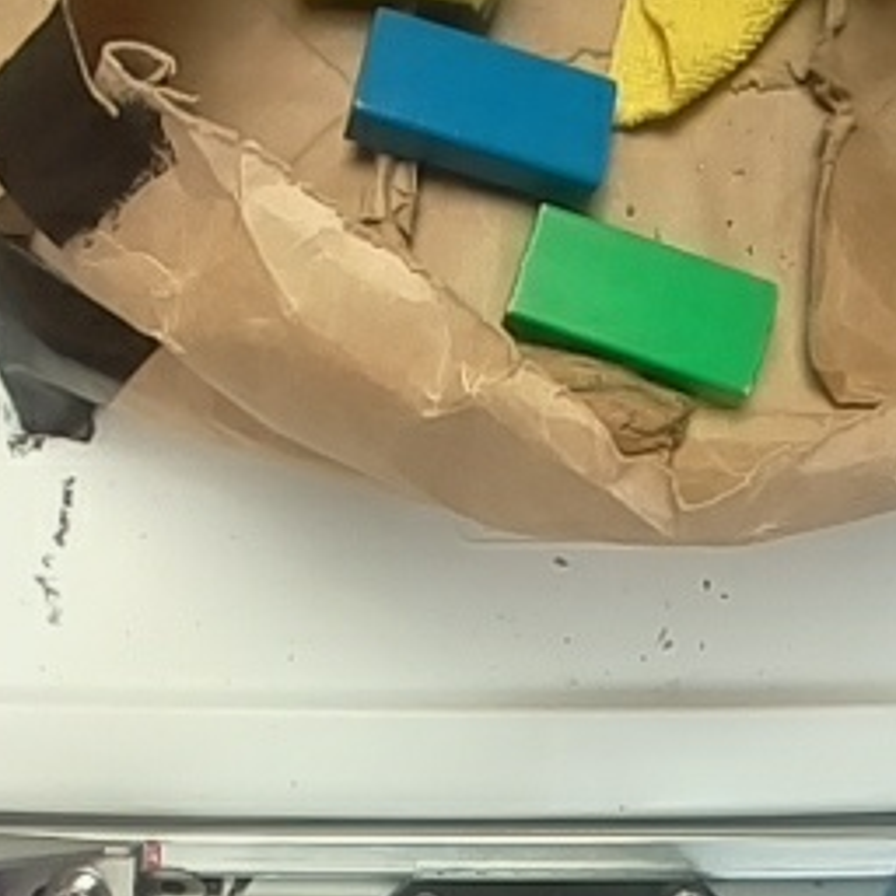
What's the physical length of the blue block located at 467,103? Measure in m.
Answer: about 0.060 metres
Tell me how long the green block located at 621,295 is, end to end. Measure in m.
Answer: about 0.060 metres
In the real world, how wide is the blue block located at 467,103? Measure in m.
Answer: about 0.032 metres
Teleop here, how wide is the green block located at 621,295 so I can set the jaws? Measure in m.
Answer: about 0.030 metres
